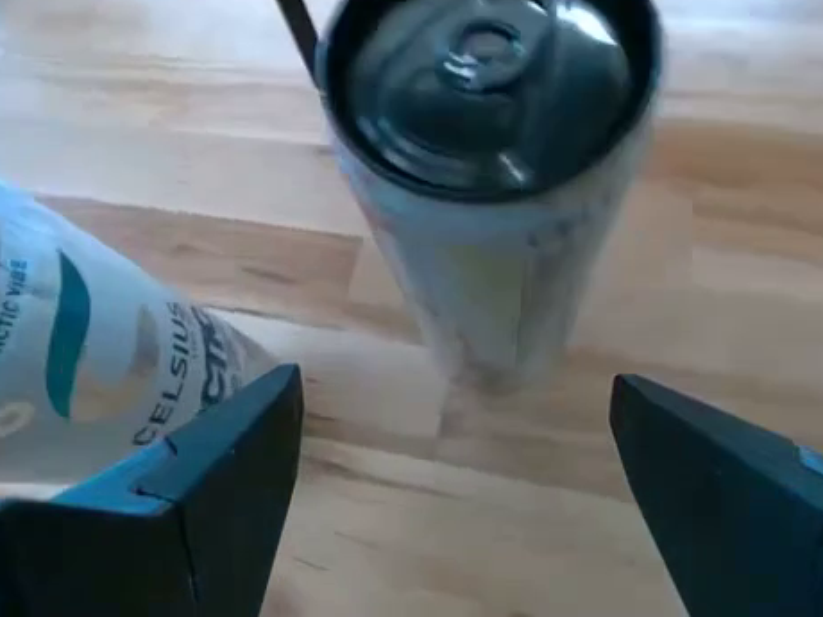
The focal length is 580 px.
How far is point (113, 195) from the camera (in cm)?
28.7
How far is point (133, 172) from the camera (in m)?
0.290
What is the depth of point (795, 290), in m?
0.225
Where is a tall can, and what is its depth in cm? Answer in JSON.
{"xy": [25, 358], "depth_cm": 9.7}
